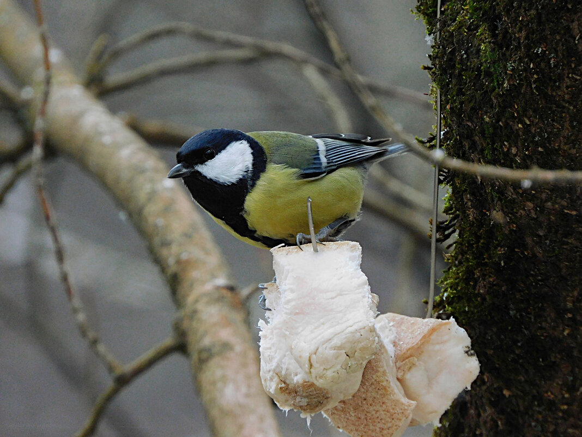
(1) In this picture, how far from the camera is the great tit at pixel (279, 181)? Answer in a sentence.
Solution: The z-distance from the camera to the great tit at pixel (279, 181) is 50.2 cm.
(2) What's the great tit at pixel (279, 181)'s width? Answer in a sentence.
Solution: The physical width of the great tit at pixel (279, 181) comes out to 6.5 cm.
